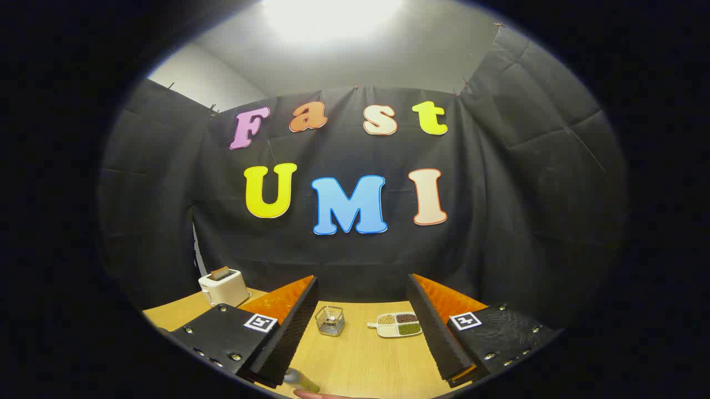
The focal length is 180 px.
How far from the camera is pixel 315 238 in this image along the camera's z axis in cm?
81.8

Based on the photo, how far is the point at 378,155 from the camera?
0.84 meters

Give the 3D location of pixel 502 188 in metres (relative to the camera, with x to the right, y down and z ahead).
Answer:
(0.616, -0.093, 0.609)

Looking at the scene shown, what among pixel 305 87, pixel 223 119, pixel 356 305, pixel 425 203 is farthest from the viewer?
pixel 305 87

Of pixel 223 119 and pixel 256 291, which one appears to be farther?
pixel 223 119

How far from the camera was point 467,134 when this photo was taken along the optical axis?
2.553 ft

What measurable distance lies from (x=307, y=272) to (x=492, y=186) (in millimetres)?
992

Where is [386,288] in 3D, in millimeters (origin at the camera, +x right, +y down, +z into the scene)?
(123, 442, 774)

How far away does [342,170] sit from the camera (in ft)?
2.76

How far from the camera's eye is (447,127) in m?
0.83

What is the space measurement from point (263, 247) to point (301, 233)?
0.804 ft

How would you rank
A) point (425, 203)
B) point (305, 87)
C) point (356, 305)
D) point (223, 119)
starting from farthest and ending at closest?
1. point (305, 87)
2. point (223, 119)
3. point (425, 203)
4. point (356, 305)

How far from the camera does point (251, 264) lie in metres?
0.83

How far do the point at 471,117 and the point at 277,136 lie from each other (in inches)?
43.91

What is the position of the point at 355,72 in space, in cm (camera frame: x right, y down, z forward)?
(-5.1, -177.6, 152.7)

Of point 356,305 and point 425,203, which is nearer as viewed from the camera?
point 356,305

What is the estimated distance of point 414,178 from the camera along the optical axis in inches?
31.89

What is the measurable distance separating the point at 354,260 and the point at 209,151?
1290mm

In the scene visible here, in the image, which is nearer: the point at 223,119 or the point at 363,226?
the point at 363,226

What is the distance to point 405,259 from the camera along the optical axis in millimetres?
782

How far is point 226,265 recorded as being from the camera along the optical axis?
2.754ft

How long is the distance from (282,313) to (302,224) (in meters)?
0.78

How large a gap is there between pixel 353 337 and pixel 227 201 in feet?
3.31
